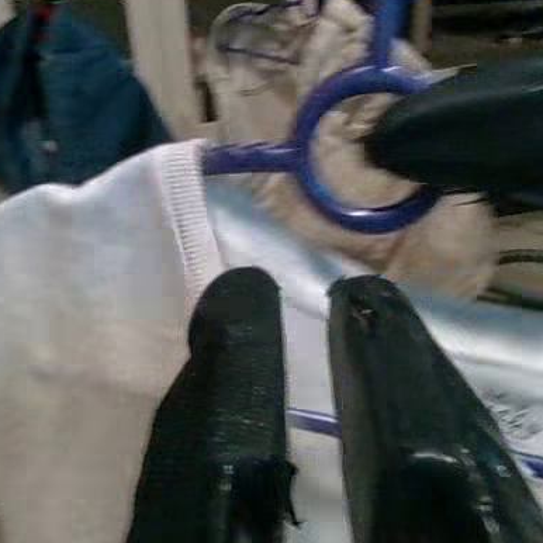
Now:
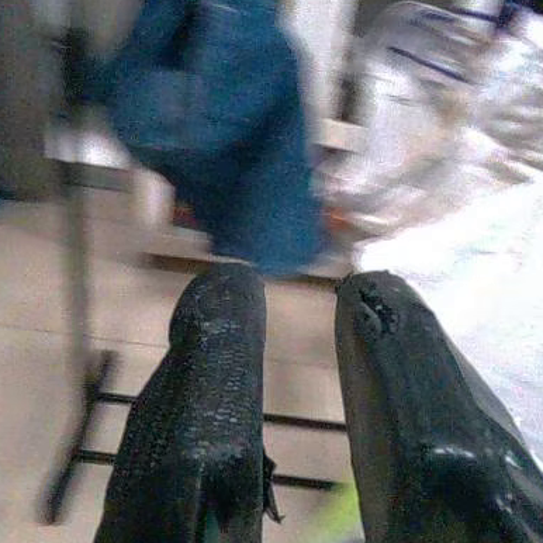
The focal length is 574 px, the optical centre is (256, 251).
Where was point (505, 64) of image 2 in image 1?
[321, 41]
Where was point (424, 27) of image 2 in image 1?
[246, 23]
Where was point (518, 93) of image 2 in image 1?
[340, 65]
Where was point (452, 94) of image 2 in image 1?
[286, 77]
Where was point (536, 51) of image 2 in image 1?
[343, 25]
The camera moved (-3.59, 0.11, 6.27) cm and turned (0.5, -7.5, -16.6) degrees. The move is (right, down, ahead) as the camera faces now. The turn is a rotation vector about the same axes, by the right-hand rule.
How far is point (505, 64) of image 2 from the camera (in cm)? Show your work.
In image 1: (321, 41)
Lens distortion: small
Without the rotation = (321, 41) rotated by (-0.5, 7.5, 16.6) degrees = (456, 79)
Parallax in x = 456 − 505 = -49 px
Pixels from centre = 456 − 256 = 200 px
Depth = (focal length × move right − pixels from centre × move ahead) / parallax = (574 × (-3.59) − 200 × 6.27) / (-49) = (-2060.66 − 1254) / (-49) = -3314.66 / (-49) = 67.6 cm
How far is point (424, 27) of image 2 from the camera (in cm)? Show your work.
In image 1: (246, 23)
Lens distortion: small
Without the rotation = (246, 23) rotated by (-0.5, 7.5, 16.6) degrees = (386, 43)
Parallax in x = 386 − 424 = -38 px
Pixels from centre = 386 − 256 = 130 px
Depth = (focal length × move right − pixels from centre × move ahead) / parallax = (574 × (-3.59) − 130 × 6.27) / (-38) = (-2060.66 − 815.1) / (-38) = -2875.76 / (-38) = 75.7 cm
